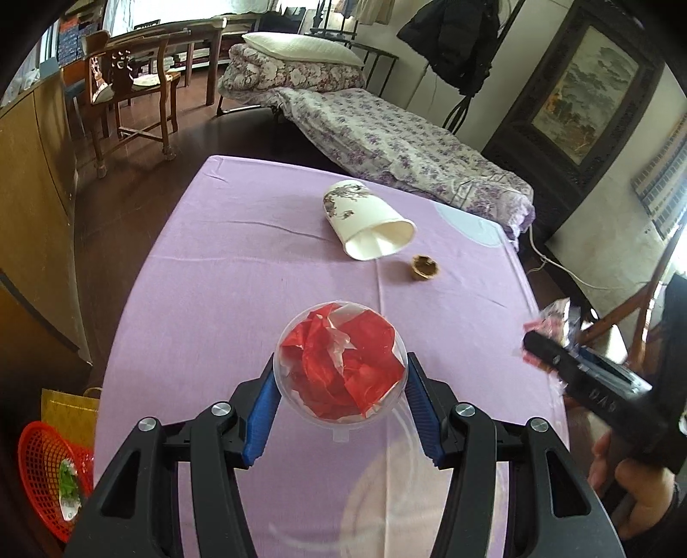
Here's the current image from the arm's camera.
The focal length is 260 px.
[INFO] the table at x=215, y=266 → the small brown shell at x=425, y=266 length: 21cm
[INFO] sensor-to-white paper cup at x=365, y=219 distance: 23cm
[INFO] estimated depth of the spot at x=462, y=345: 24cm
